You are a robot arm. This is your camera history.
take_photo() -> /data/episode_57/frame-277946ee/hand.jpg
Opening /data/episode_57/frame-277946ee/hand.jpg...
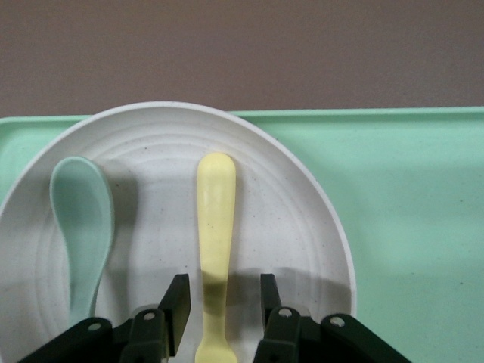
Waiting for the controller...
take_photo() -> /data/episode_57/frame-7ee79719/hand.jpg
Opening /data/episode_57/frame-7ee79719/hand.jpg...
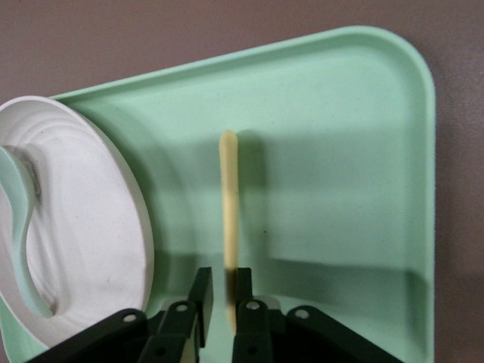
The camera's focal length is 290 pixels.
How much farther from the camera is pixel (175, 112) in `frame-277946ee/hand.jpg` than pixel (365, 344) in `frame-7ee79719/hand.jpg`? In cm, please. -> 5.7 cm
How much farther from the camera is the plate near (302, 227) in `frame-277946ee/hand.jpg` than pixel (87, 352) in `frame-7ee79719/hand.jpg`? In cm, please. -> 7.0 cm
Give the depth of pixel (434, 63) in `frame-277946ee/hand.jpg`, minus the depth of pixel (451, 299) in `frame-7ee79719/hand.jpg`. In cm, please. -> 3.4 cm
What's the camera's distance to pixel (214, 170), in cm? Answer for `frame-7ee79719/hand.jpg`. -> 17.1 cm
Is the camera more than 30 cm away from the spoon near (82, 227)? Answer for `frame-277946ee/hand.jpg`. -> no
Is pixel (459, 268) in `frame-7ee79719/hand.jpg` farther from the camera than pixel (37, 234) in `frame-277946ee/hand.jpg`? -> no
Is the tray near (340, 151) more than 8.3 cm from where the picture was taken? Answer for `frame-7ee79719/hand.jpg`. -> yes
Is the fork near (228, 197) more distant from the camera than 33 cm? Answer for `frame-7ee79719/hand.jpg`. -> no
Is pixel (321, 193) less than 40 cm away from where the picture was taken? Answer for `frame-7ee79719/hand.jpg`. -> yes
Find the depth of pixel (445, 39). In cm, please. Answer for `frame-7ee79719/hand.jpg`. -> 11.8 cm
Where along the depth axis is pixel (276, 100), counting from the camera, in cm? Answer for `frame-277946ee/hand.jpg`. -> 17.3 cm
